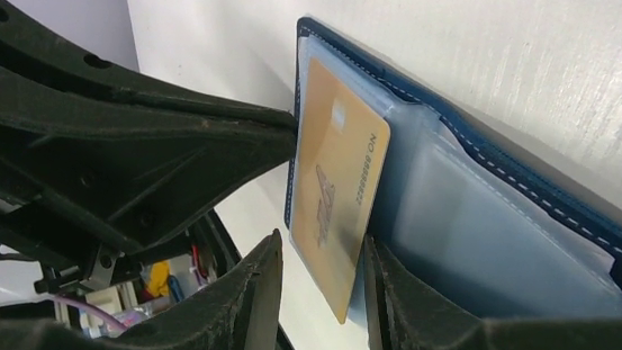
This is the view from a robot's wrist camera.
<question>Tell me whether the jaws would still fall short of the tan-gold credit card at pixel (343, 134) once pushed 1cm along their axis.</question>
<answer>Yes.</answer>
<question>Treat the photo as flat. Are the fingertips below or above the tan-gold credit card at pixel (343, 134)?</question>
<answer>Below.</answer>
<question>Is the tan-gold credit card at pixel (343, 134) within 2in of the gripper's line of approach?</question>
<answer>Yes.</answer>
